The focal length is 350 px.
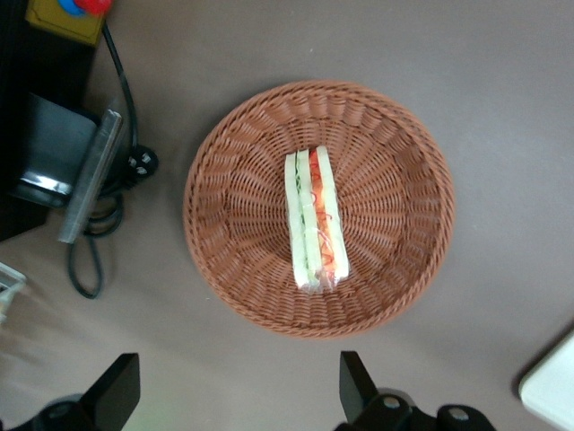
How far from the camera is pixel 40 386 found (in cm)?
52.3

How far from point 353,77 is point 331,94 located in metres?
0.057

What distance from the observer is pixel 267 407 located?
20.35 inches

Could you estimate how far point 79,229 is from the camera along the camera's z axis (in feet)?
1.191

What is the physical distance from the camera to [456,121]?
0.391 metres

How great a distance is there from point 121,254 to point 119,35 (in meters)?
0.262

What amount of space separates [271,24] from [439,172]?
23.7cm

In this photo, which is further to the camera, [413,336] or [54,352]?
[54,352]

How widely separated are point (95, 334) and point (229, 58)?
0.415 meters

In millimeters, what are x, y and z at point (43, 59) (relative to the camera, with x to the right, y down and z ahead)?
(-226, -147, 318)

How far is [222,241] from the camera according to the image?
42.2 centimetres

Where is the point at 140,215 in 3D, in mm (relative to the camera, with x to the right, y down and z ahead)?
(-189, -6, 439)

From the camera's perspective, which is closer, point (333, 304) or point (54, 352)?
point (333, 304)

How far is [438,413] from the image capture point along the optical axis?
10.8cm

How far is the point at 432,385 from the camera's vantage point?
49.4 centimetres

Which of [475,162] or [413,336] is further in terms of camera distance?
[413,336]

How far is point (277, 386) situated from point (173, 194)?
1.020 feet

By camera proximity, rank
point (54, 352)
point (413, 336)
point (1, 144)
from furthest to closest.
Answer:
point (54, 352)
point (413, 336)
point (1, 144)

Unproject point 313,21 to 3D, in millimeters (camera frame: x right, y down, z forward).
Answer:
(26, -212, 369)

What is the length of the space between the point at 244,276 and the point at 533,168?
364 millimetres

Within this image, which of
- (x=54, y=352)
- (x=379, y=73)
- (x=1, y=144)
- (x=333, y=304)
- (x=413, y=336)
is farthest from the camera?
(x=54, y=352)

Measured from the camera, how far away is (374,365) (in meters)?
0.489

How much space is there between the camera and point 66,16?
31.7 centimetres
